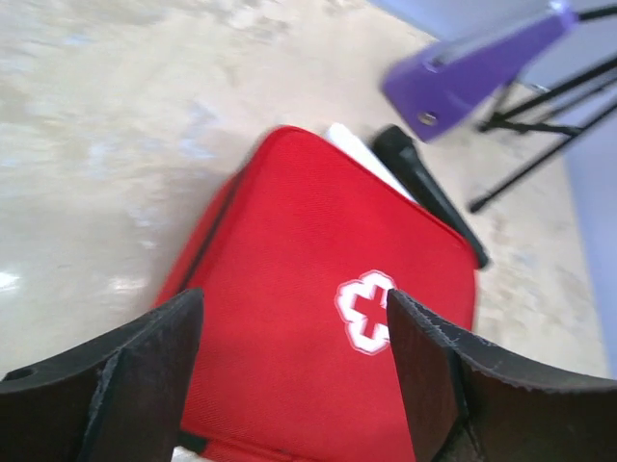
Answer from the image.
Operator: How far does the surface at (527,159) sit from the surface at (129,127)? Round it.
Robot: About 26in, straight-line.
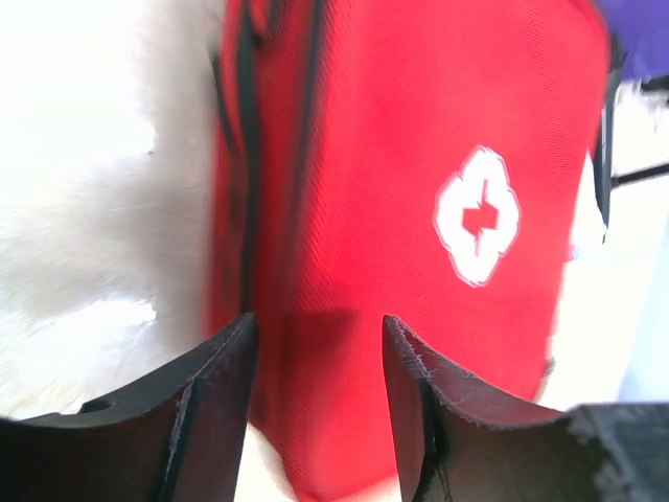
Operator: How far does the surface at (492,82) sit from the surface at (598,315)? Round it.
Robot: About 21in, straight-line.
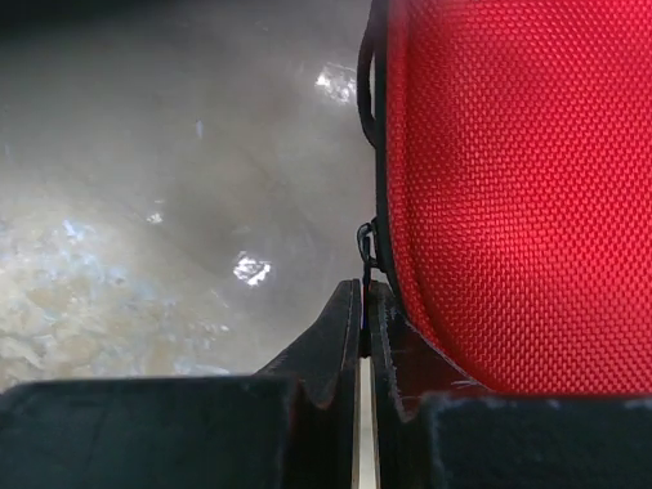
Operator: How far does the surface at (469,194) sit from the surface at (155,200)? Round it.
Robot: About 6in, straight-line.
